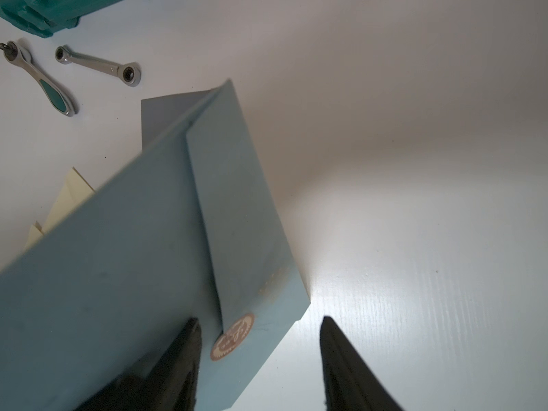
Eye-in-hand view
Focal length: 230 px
Hey, is the round sticker more than 0.8 inches away from the gripper's fingertips if you measure in a straight line? True or false?
=> true
Is the robot hand farther left than the blue envelope? True or false?
=> false
The blue envelope stays put; to reach it, must the round sticker move farther from the camera or closer to it?
=> closer
Against the blue envelope, is the round sticker down or up in the picture?
=> down
